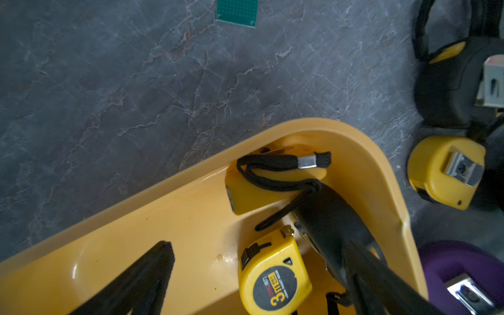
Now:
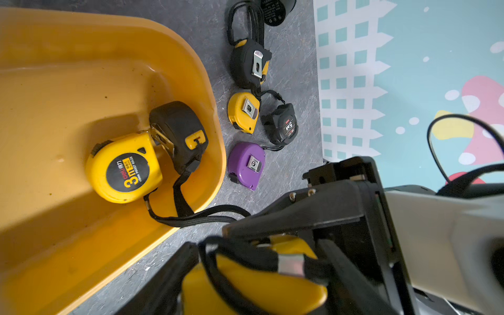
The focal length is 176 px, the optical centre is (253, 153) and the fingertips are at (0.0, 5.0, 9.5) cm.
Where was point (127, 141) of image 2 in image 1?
[272, 252]
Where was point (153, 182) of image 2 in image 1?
[301, 297]
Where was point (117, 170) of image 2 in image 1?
[264, 287]
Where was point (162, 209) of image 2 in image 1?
out of view
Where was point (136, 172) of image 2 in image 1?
[282, 287]
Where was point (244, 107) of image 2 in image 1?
[450, 169]
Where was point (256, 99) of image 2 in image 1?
[479, 145]
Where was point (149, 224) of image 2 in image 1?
out of view
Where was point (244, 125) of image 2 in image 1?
[446, 198]
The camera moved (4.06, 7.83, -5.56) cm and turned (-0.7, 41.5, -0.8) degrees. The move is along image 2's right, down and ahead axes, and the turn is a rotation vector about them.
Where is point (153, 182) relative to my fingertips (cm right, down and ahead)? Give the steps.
Same point in image 1: (301, 297)
Lens distortion: small
Corrected for the turn = (301, 297) rotated by (0.7, -41.5, 0.8) degrees = (164, 304)
Disparity in y = 304 − 182 = 122 px
Pixels from centre = 304 − 153 = 151 px
Depth = (focal length × move down − pixels from centre × move ahead) / disparity = (176 × 7.83 − 151 × (-5.56)) / 122 = (1378.08 − (-839.56)) / 122 = 2217.64 / 122 = 18.2 cm
Right of the camera ≈ -10.4 cm
Down from the camera ≈ 2.8 cm
From the fingertips = (right, down, depth) − fingertips = (-10.4, 2.8, 18.2) − (0.0, 5.0, 9.5) = (-10.4, -2.2, 8.7) cm
Would the fingertips close on that exact spot? no
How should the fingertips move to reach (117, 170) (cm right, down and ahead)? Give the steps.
Same point in image 1: (264, 287)
Lens distortion: small
Corrected for the turn = (264, 287) rotated by (0.7, -41.5, 0.8) degrees = (114, 318)
Disparity in y = 318 − 170 = 148 px
Pixels from centre = 318 − 153 = 165 px
Depth = (focal length × move down − pixels from centre × move ahead) / disparity = (176 × 7.83 − 165 × (-5.56)) / 148 = (1378.08 − (-917.4)) / 148 = 2295.48 / 148 = 15.5 cm
Right of the camera = (x − centre x) × depth / focal length = (117 − 253) × 15.5 / 176 = -12.0 cm
Down from the camera = (y − centre y) × depth / focal length = (170 − 153) × 15.5 / 176 = 1.5 cm
From the fingertips = (right, down, depth) − fingertips = (-12.0, 1.5, 15.5) − (0.0, 5.0, 9.5) = (-12.0, -3.5, 6.0) cm
Would the fingertips close on that exact spot? no
